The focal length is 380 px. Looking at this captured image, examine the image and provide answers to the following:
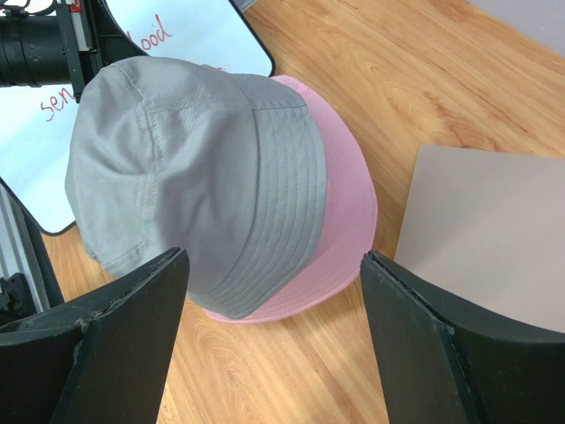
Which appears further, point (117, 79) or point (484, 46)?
point (484, 46)

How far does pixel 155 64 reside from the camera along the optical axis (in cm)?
22.4

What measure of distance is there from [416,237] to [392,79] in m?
0.219

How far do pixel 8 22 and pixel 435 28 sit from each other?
48.1 cm

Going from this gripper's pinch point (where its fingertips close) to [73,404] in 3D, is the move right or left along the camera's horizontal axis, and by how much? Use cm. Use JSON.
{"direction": "left", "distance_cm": 3.4}

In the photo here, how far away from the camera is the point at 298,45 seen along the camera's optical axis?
57.0cm

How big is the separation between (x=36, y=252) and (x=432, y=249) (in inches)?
23.71

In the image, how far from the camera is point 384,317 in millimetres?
113

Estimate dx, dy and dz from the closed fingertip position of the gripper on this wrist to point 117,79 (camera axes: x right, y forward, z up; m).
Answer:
(-0.091, 0.066, 0.093)

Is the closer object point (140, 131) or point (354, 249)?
point (140, 131)

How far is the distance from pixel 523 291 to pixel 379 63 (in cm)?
32.9

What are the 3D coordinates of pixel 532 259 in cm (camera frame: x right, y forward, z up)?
(24.6, 37.8, -4.7)

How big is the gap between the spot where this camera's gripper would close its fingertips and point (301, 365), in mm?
315

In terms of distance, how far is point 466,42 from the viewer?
48.4cm

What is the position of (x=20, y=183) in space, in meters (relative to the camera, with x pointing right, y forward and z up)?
(-0.377, 0.531, 0.041)

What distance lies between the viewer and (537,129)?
1.390ft

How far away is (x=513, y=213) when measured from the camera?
0.399 meters

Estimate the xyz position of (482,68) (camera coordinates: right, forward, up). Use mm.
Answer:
(245, 467, 176)

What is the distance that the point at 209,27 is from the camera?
532 millimetres

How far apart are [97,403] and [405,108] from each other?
18.89 inches

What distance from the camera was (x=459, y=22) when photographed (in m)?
0.496

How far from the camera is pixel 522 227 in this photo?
0.392 m

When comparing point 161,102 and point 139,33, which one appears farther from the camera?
point 139,33

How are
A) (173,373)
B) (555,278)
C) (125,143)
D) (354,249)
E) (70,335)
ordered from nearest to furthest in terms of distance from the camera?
(70,335), (125,143), (354,249), (555,278), (173,373)

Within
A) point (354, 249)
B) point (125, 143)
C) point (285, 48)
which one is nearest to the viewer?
point (125, 143)

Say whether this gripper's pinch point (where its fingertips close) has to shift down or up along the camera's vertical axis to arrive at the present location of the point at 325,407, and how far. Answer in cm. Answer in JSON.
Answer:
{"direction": "down", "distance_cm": 19.0}

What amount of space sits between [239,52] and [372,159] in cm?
24.6
